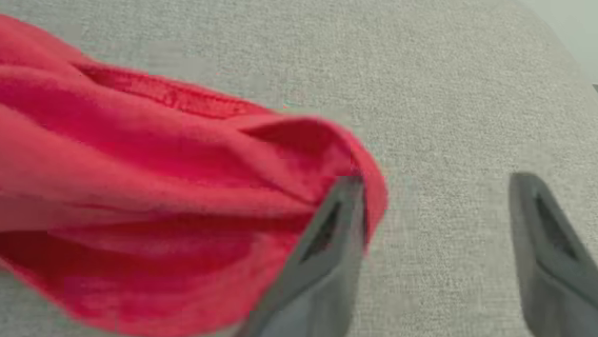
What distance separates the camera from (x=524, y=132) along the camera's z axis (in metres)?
0.287

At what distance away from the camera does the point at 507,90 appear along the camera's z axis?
315 millimetres

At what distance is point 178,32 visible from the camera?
0.949ft

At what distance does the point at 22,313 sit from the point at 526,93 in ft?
0.925

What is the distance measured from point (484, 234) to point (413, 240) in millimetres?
36

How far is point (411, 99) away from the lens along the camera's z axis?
0.940 feet

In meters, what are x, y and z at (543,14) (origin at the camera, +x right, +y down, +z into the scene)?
(0.373, -0.238, 0.735)

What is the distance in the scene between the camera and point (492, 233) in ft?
0.759

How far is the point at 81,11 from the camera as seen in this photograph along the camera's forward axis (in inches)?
11.34

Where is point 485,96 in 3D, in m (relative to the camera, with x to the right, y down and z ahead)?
(0.114, -0.044, 0.304)

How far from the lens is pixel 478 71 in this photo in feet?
1.050

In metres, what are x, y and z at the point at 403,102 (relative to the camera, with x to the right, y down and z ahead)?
(0.058, -0.036, 0.284)

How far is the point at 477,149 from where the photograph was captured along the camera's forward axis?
26.9 centimetres

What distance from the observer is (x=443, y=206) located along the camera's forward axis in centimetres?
23.8
